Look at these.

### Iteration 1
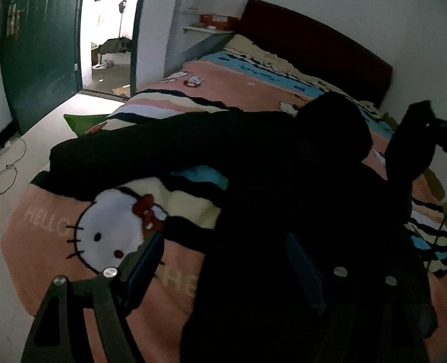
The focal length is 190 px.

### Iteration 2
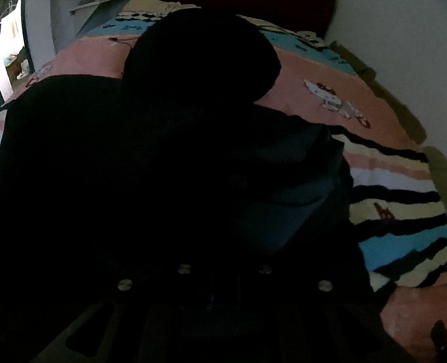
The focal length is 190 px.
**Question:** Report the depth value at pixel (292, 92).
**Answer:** Roughly 18.5 inches from the viewpoint.

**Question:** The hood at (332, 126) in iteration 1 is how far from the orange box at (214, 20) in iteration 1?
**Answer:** Somewhere around 51.4 inches.

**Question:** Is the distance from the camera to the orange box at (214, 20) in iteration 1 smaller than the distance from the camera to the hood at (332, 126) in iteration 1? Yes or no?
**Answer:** No

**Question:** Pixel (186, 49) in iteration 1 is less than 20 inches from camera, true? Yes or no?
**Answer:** No

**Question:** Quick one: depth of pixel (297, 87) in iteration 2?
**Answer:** Close to 19.8 inches.

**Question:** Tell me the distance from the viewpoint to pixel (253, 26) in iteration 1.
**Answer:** Looks like 48.4 inches.

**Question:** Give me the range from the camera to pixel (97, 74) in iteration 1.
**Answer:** 68.4 inches, roughly.

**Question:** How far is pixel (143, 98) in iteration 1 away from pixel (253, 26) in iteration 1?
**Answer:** Around 53.5 inches, point to point.

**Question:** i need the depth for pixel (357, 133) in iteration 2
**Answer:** Its depth is about 17.1 inches.

